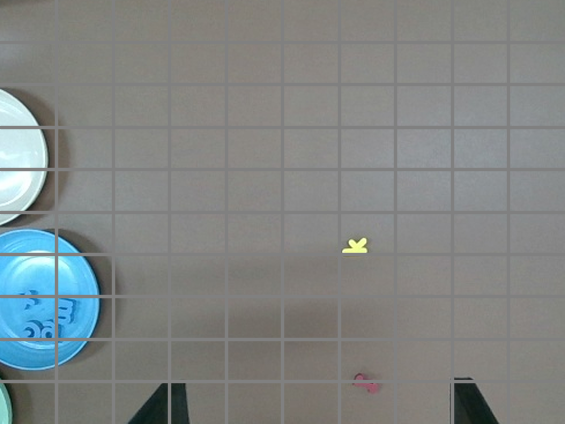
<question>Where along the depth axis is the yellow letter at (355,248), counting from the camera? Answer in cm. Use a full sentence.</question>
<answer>The yellow letter at (355,248) sits 61 cm from the camera.</answer>
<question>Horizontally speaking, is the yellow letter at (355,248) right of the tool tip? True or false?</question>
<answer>true</answer>
